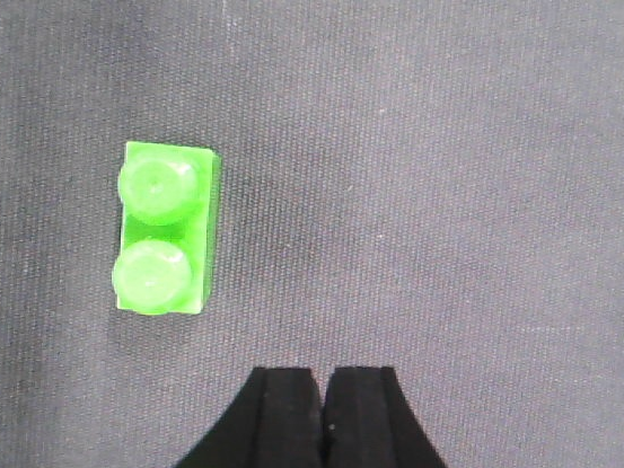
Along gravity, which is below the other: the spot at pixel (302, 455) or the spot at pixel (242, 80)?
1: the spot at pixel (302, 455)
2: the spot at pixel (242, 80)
2
